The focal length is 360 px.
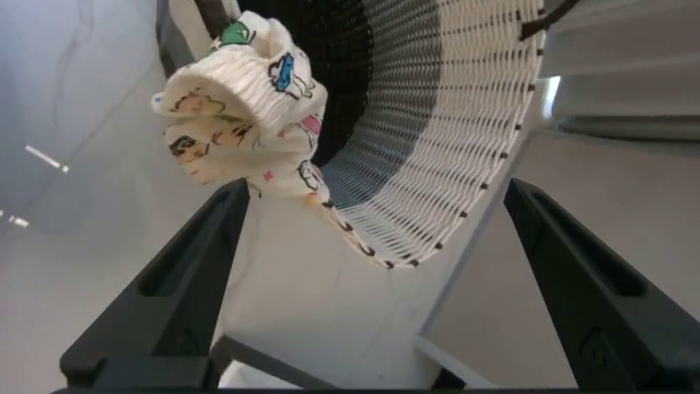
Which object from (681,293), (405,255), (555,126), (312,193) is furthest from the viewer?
(555,126)

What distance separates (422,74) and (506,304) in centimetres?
78.2

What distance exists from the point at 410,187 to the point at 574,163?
901mm

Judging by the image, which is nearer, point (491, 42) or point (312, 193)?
point (312, 193)

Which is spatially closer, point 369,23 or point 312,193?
point 312,193

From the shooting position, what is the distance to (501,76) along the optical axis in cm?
43.9

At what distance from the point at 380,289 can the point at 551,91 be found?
906mm

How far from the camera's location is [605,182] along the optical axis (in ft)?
3.404

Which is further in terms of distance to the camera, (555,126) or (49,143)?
(555,126)

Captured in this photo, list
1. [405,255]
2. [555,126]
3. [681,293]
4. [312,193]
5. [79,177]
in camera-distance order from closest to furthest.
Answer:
[312,193], [405,255], [79,177], [681,293], [555,126]

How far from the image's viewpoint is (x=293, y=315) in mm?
854

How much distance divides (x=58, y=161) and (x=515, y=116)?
0.670 meters

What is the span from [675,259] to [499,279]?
0.419 meters

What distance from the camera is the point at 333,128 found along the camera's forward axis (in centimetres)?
69.0

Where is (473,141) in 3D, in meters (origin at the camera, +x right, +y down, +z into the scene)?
(0.160, -0.072, 0.452)

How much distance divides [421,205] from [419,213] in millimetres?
14

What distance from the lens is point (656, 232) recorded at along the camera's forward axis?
90.4 centimetres

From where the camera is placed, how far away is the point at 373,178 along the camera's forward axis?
54.7cm

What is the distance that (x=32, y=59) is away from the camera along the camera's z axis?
20.09 inches

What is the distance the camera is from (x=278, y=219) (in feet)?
2.541

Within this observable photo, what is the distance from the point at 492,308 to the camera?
1.050m

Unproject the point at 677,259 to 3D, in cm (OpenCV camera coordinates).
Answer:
(80.8, 15.1, 85.3)

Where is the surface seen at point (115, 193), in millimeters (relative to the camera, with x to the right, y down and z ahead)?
(-398, -9, 600)
